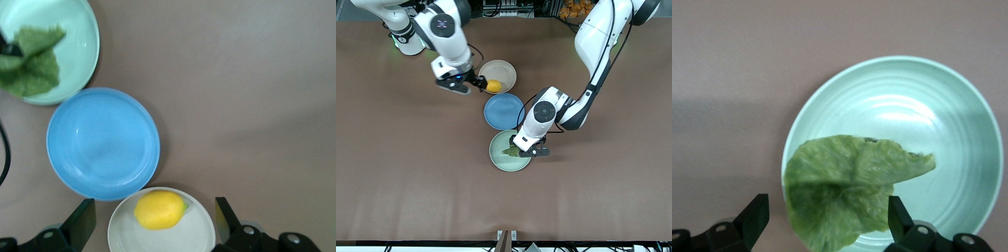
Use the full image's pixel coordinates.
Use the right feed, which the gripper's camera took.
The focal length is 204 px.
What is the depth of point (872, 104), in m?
0.20
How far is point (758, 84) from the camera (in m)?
0.19
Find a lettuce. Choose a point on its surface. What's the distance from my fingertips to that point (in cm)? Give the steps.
Where the fingertips would meet: at (828, 205), depth: about 16.4 cm
Lettuce: at (845, 195), depth: about 18.8 cm
Ahead = object depth - fingertip depth = 18.8 - 16.4 = 2.4 cm
Right of the fingertips: about 1.4 cm
Down from the fingertips: about 0.0 cm
Straight-line distance = sqrt(ahead^2 + right^2 + down^2) = sqrt(2.4^2 + 1.4^2 + 0.0^2) = 2.8 cm
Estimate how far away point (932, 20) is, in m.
0.20
